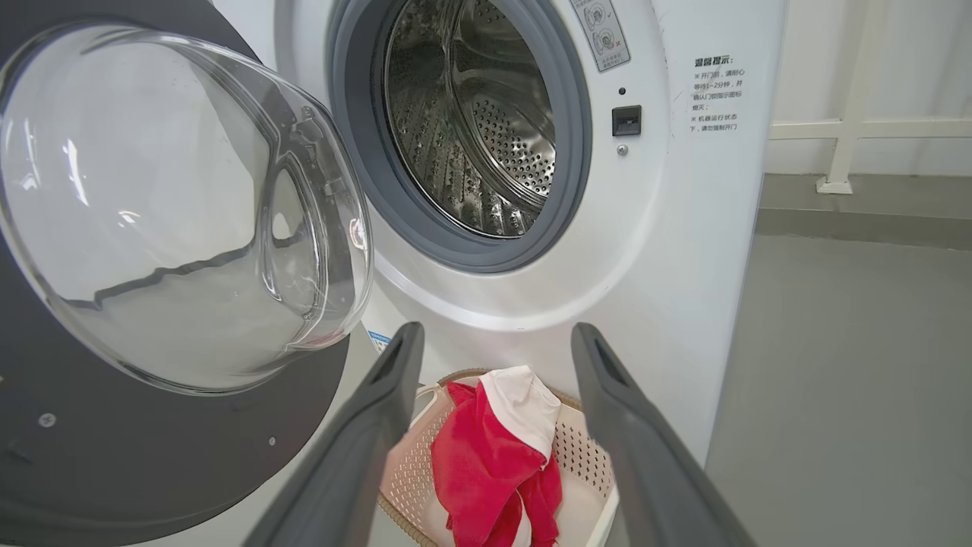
1. Using clock directions with 12 straight ahead, is the printed notice nearer 9 o'clock or 3 o'clock for someone in front of the camera facing it?
9 o'clock.
2. Which way should the wrist camera pan, left or right, to push the printed notice out of the image soonest?
Left.
